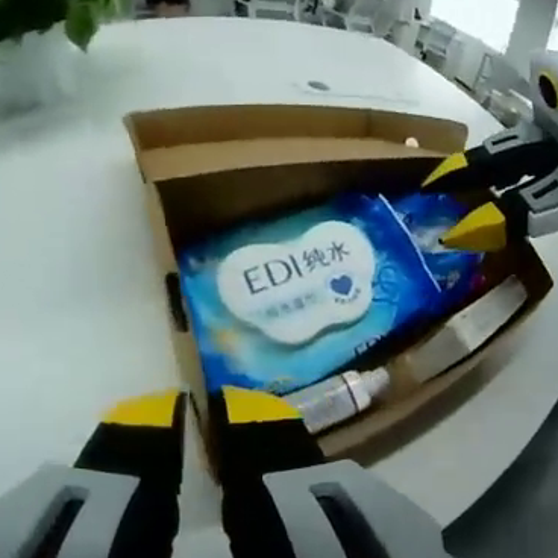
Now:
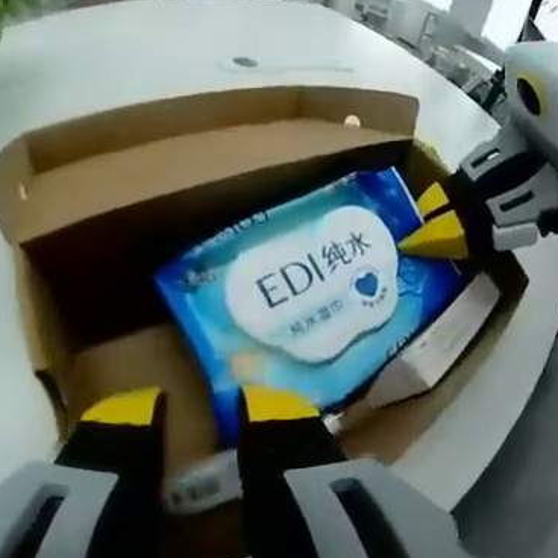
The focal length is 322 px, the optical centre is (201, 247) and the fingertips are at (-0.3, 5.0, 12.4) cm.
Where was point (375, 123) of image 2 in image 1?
[430, 145]
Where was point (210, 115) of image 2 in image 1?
[292, 124]
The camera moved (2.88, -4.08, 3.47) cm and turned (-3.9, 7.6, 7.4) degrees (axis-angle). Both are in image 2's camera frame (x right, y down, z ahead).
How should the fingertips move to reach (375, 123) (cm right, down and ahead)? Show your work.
Match in image 1: (430, 145)
Lens distortion: too large to triangulate
Depth by eye ≈ 25.1 cm
Right of the camera ≈ 16.2 cm
Down from the camera ≈ -11.5 cm
Offset = (right, down, depth) − fingertips = (16.2, -11.5, 25.1) − (-0.3, 5.0, 12.4) = (16.5, -16.5, 12.7) cm
Between the fingers? no
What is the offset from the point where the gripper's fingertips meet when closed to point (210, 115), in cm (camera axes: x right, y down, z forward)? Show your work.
Match in image 1: (292, 124)
Lens distortion: too large to triangulate
Depth by eye ≈ 29.7 cm
Right of the camera ≈ 0.8 cm
Down from the camera ≈ -12.9 cm
Offset = (right, down, depth) − fingertips = (0.8, -12.9, 29.7) − (-0.3, 5.0, 12.4) = (1.1, -17.9, 17.3) cm
Between the fingers? no
